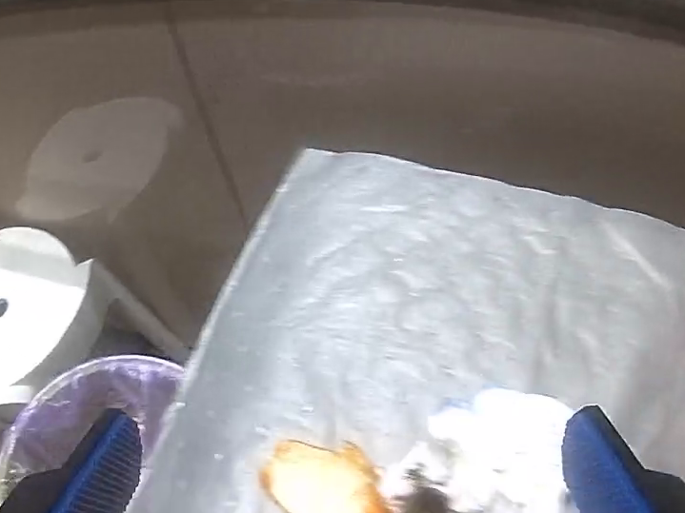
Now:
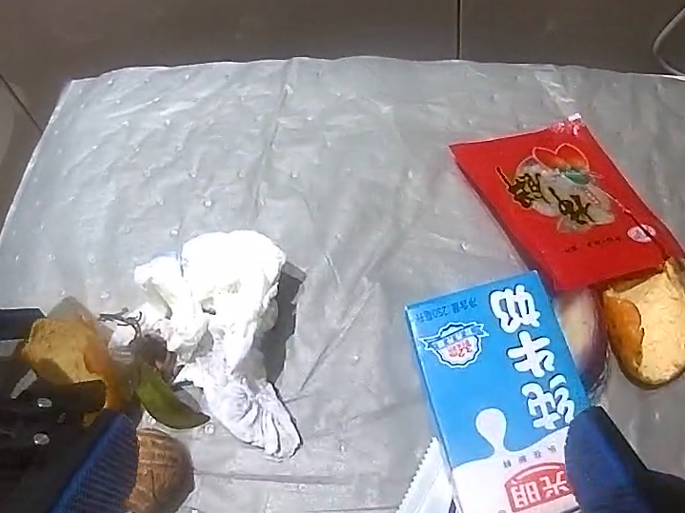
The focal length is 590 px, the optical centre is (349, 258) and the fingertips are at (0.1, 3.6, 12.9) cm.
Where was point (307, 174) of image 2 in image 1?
[589, 336]
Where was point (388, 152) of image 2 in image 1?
[663, 328]
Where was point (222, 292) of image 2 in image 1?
[510, 454]
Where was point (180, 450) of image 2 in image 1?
out of view
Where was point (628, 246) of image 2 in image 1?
out of view
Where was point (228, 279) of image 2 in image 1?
[518, 443]
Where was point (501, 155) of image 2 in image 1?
out of view
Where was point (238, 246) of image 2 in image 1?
[536, 412]
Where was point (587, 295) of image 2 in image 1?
out of view
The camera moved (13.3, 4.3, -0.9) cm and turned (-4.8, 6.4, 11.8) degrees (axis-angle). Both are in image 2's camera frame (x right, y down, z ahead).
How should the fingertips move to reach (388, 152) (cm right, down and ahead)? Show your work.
In image 1: (663, 328)
Lens distortion: too large to triangulate
Depth by eye ≈ 34.9 cm
Right of the camera = (x − centre x) × depth ÷ focal length = (388 − 349) × 34.9 ÷ 590 = 2.3 cm
Down from the camera = (y − centre y) × depth ÷ focal length = (152 − 258) × 34.9 ÷ 590 = -6.3 cm
From the fingertips = (right, down, depth) − fingertips = (2.3, -6.3, 34.9) − (0.1, 3.6, 12.9) = (2.2, -9.9, 22.0) cm
Between the fingers? no
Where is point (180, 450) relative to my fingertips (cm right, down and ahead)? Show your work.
In image 1: out of view, so can't triangulate
Depth by eye ≈ 26.8 cm
Right of the camera ≈ -8.2 cm
Down from the camera ≈ 9.4 cm
From the fingertips = (right, down, depth) − fingertips = (-8.2, 9.4, 26.8) − (0.1, 3.6, 12.9) = (-8.3, 5.8, 13.9) cm
Between the fingers? no
